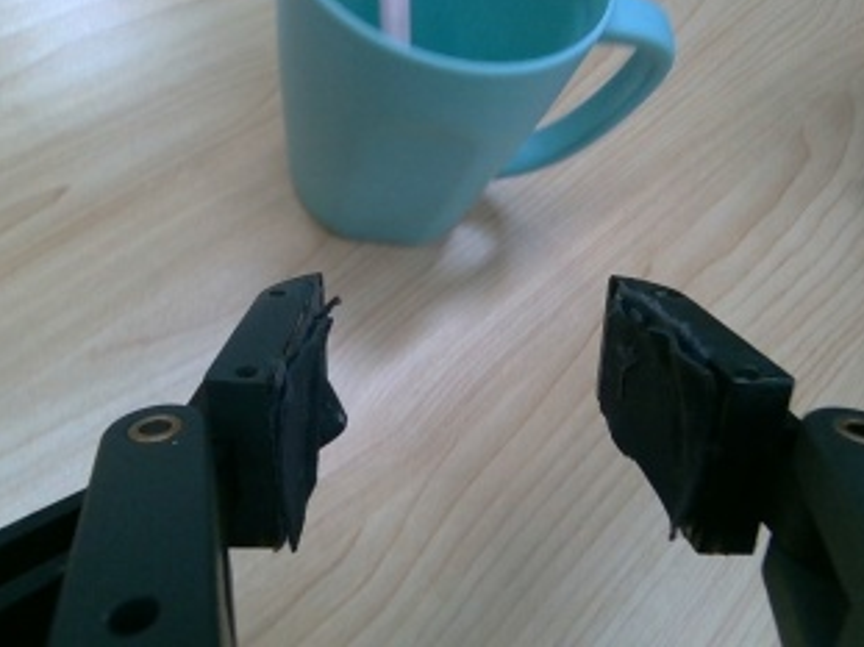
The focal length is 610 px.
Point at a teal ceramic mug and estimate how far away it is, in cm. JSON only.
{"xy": [412, 118], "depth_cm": 15.7}
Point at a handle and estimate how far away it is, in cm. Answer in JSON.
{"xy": [637, 29], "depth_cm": 16.9}
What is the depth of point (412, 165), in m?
0.178
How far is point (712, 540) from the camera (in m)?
0.078
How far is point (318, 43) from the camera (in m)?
0.151
